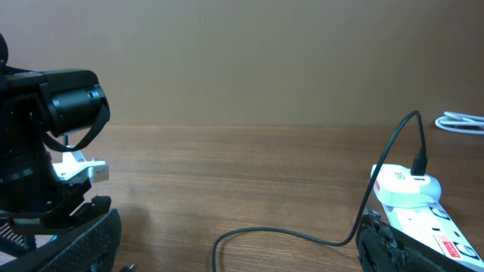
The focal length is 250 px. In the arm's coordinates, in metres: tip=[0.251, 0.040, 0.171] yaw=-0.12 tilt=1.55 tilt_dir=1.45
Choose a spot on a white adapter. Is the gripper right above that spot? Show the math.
White adapter: at (404, 190)
Spot straight below the gripper: below the picture
Gap right in the picture ≈ 0.193 m
Gap up in the picture ≈ 0.172 m
Picture right, in the arm's axes = (cos(yaw), sin(yaw)) = (cos(-0.12), sin(-0.12)) = (0.993, -0.120)
Picture up, in the arm's axes = (-sin(yaw), cos(yaw)) = (0.120, 0.993)
Move = gap right × picture right + gap up × picture up = 0.193 × (0.993, -0.120) + 0.172 × (0.120, 0.993) = (0.212, 0.148) m
Goal = tip + move = (0.251, 0.040) + (0.212, 0.148) = (0.463, 0.188) m
Distance to move = √(0.212² + 0.148²) = 0.259 m
Lined up (within 0.02 m)? 0.259 ≥ 0.02, so no
